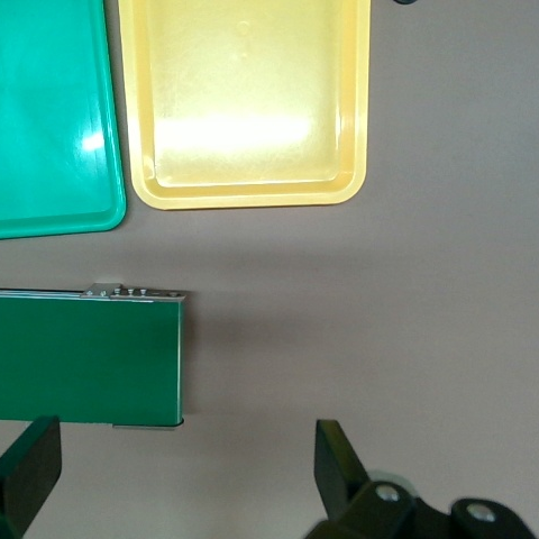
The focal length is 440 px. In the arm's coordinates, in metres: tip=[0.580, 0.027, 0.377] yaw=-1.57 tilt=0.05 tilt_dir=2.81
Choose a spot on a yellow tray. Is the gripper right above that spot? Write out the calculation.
Yellow tray: at (247, 100)
Spot straight below the gripper: (213, 270)
Gap right in the image: about 0.043 m
Gap up in the image: about 0.198 m
Image right, in the arm's axes = (cos(yaw), sin(yaw)) = (cos(-1.57), sin(-1.57)) = (0.001, -1.000)
Image up, in the arm's axes = (-sin(yaw), cos(yaw)) = (1.000, 0.001)
Move = gap right * image right + gap up * image up = 0.043 * (0.001, -1.000) + 0.198 * (1.000, 0.001) = (0.198, -0.043) m
Goal = tip + move = (0.580, 0.027) + (0.198, -0.043) = (0.778, -0.016) m
Distance to move = sqrt(0.198^2 + (-0.043)^2) = 0.203 m
Lined up (within 0.02 m)? 0.203 >= 0.02, so no
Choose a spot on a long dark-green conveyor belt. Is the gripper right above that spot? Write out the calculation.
Long dark-green conveyor belt: at (17, 355)
Spot straight below the gripper: (213, 270)
Gap right in the image: about -0.220 m
Gap up in the image: about -0.083 m
Image right, in the arm's axes = (cos(yaw), sin(yaw)) = (cos(-1.57), sin(-1.57)) = (0.001, -1.000)
Image up, in the arm's axes = (-sin(yaw), cos(yaw)) = (1.000, 0.001)
Move = gap right * image right + gap up * image up = -0.220 * (0.001, -1.000) + (-0.083) * (1.000, 0.001) = (-0.083, 0.220) m
Goal = tip + move = (0.580, 0.027) + (-0.083, 0.220) = (0.497, 0.247) m
Distance to move = sqrt((-0.083)^2 + 0.220^2) = 0.235 m
Lined up (within 0.02 m)? 0.235 >= 0.02, so no
